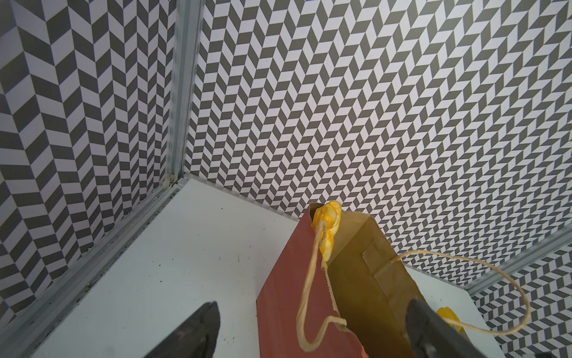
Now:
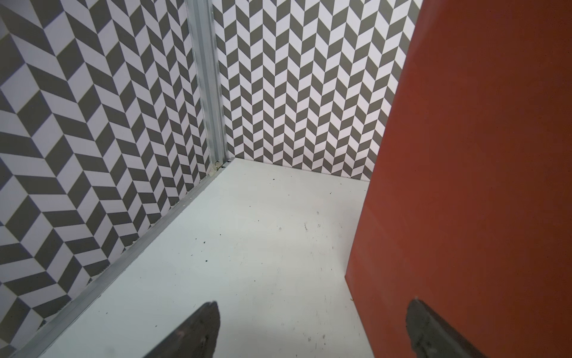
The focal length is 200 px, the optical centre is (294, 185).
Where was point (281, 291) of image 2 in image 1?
hidden
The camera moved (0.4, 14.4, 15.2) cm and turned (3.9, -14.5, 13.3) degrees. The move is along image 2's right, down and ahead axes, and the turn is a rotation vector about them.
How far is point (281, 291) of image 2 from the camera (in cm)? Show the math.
Same point in image 1: hidden, so can't triangulate
Depth by eye ≈ 20.9 cm
